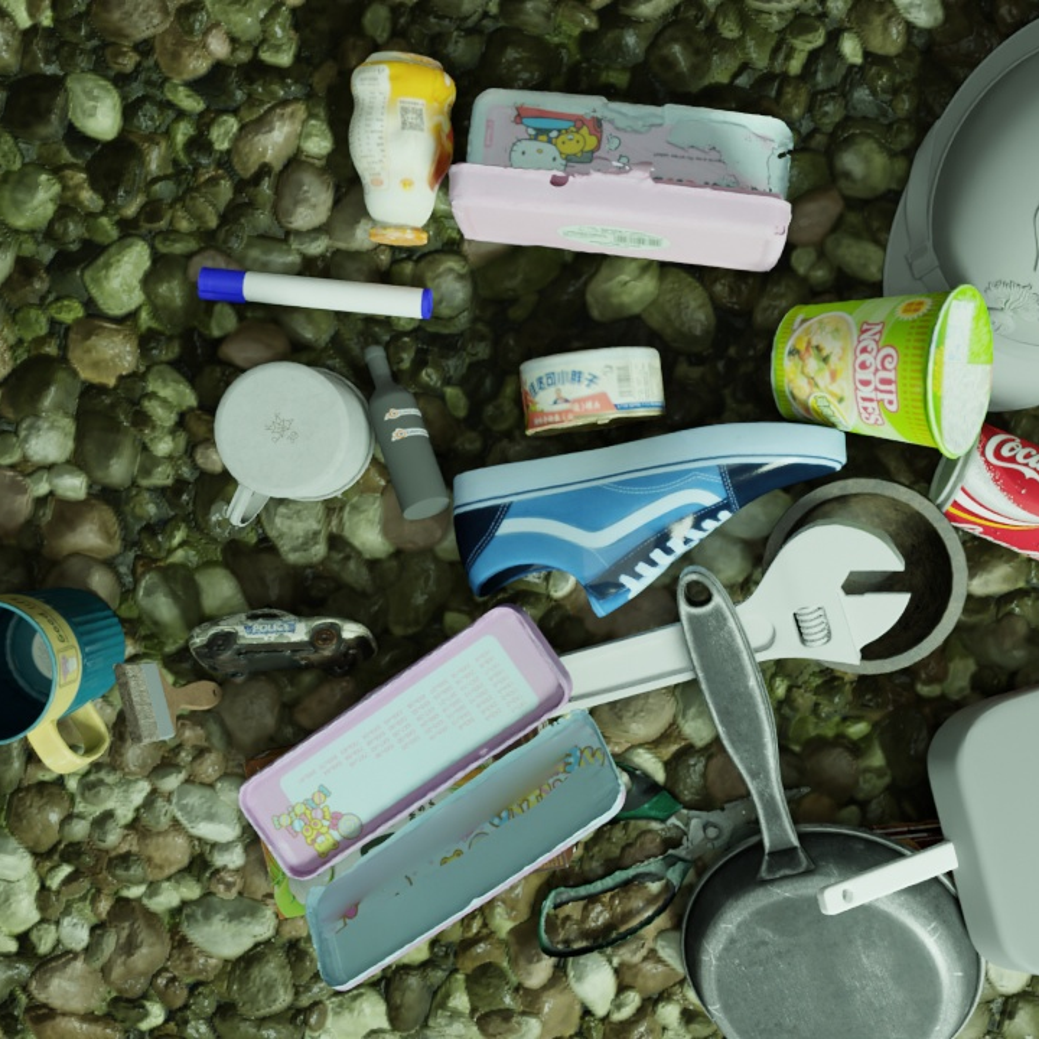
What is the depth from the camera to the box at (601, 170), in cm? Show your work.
Edges: (449, 172), (791, 209)
Actual size across the line of sight ≈ 20.7 cm
Apparent size = sqrt((791 - 449)^2 + (209 - 172)^2) = 344 px
Focal length ≈ 1320 px
Distance = focal length * actual size / apparent size = 1320 * 20.7 / 344 = 79.4 cm
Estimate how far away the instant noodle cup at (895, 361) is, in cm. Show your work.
Edges: (771, 372), (992, 372)
Actual size across the line of sight ≈ 13.0 cm
Apparent size = 992 - 771 = 221 px
Distance = focal length * actual size / apparent size = 1320 * 13.0 / 221 = 77.6 cm
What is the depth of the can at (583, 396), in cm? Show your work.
Edges: (522, 400), (663, 380)
Actual size across the line of sight ≈ 8.5 cm
Apparent size = sqrt((663 - 522)^2 + (400 - 380)^2) = 142 px
Distance = focal length * actual size / apparent size = 1320 * 8.5 / 142 = 79.0 cm
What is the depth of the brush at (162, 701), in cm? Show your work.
Edges: (119, 691), (222, 691)
Actual size across the line of sight ≈ 6.0 cm
Apparent size = 222 - 119 = 103 px
Distance = focal length * actual size / apparent size = 1320 * 6.0 / 103 = 76.9 cm
